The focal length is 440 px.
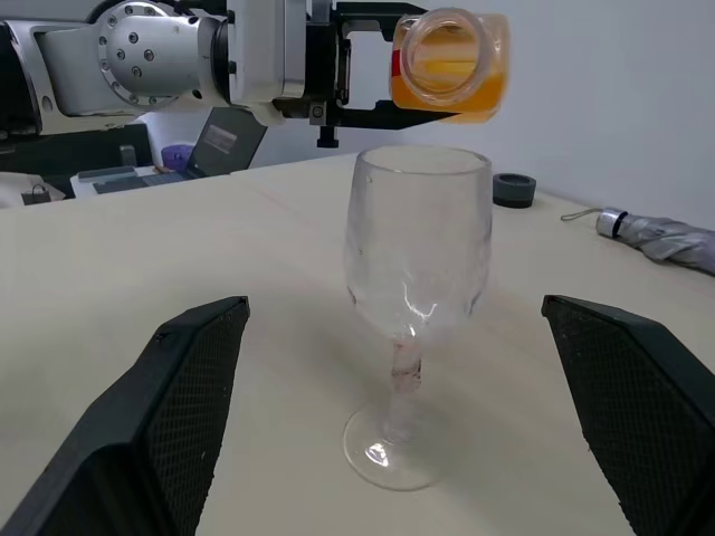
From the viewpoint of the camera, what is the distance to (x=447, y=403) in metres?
0.30

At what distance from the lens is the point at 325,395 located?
30.6 cm

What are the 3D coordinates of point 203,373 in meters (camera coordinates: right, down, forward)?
(-0.025, 0.018, 0.075)

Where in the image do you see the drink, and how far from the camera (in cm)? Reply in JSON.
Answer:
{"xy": [453, 96], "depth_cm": 22.0}

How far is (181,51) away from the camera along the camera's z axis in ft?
0.82

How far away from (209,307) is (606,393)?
7.8 cm

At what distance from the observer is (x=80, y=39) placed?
253mm

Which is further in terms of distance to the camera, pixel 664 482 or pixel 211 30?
pixel 211 30

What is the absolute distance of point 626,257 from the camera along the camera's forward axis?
1.709ft

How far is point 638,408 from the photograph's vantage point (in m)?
0.07

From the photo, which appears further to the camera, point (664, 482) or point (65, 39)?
point (65, 39)

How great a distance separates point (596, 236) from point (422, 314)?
48.1 cm

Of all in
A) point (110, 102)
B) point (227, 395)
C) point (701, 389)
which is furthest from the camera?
point (110, 102)

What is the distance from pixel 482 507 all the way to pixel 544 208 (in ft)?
1.75

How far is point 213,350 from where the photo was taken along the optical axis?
0.266ft

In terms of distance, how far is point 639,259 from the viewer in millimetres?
516

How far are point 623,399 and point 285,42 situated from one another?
20.0 cm

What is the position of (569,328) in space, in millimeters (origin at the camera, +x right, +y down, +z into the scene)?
(47, 13, 94)
